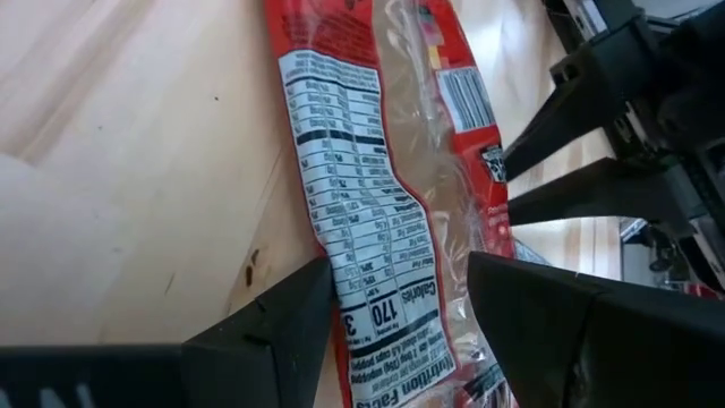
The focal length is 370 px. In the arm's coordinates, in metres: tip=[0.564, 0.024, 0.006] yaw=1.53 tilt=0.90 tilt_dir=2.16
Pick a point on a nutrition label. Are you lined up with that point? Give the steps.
Nutrition label: at (368, 220)
Spot straight below the gripper: (395, 271)
Error right in the picture ≈ -0.009 m
Error up in the picture ≈ 0.015 m
Picture right, in the arm's axes = (cos(yaw), sin(yaw)) = (cos(1.53), sin(1.53)) = (0.041, 0.999)
Picture up, in the arm's axes = (-sin(yaw), cos(yaw)) = (-0.999, 0.041)
Move = error right × picture right + error up × picture up = -0.009 × (0.041, 0.999) + 0.015 × (-0.999, 0.041) = (-0.015, -0.008) m
Goal = tip + move = (0.564, 0.024) + (-0.015, -0.008) = (0.549, 0.016) m
Length of the move = √((-0.015)² + (-0.008)²) = 0.017 m
Lined up (within 0.02 m)? 0.017 < 0.02, so yes
